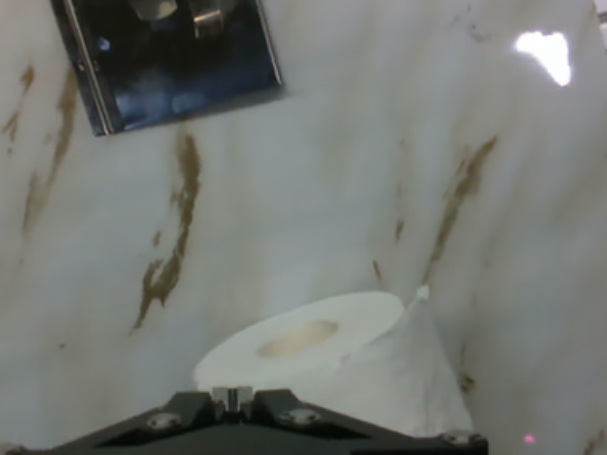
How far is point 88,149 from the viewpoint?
1.227 feet

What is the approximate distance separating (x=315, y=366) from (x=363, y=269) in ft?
0.341

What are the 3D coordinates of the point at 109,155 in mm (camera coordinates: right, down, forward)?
(-103, -38, 375)

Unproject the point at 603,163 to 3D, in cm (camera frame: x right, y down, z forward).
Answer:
(15.2, -3.3, 38.3)

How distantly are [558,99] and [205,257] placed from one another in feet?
0.653

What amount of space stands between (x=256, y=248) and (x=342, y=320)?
69mm

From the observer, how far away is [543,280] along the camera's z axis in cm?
39.1

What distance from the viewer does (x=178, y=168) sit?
1.238 feet

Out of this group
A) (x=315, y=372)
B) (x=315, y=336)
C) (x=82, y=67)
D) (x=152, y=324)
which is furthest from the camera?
(x=152, y=324)

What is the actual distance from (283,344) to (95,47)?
0.585ft

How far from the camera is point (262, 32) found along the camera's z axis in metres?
0.362

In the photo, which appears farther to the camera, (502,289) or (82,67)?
(502,289)

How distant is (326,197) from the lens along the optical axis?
15.03 inches

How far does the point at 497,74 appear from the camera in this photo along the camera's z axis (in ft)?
1.228

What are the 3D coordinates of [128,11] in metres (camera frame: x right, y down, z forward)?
(-0.089, -0.110, 0.359)

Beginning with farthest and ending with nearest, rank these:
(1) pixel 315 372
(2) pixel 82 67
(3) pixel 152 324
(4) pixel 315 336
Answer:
(3) pixel 152 324, (2) pixel 82 67, (4) pixel 315 336, (1) pixel 315 372

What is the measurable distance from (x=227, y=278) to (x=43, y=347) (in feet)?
0.356

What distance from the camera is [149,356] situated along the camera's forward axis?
39.2 cm

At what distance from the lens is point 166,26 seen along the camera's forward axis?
1.182 ft

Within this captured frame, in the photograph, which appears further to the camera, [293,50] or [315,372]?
[293,50]

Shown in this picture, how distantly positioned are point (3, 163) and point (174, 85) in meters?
0.102

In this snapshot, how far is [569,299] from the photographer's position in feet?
1.289

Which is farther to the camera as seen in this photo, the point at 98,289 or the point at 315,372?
the point at 98,289
